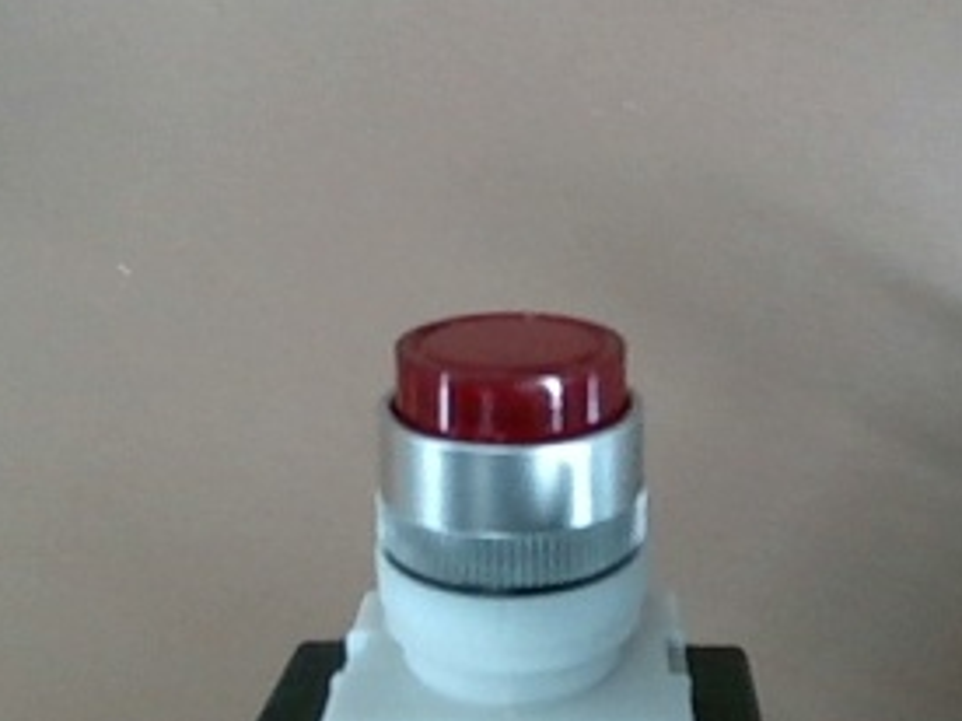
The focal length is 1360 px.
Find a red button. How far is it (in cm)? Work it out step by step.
Location: (494, 379)
Endpoints: (397, 378), (624, 378)
Size in the image = 624 − 397 = 227 px
Actual size ≈ 2.2 cm
Distance from the camera = focal length × actual size / size in the image = 1360 × 2.2 / 227 = 13.2 cm
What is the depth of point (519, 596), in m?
0.131
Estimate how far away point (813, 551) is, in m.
0.414
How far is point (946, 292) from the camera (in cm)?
40.0
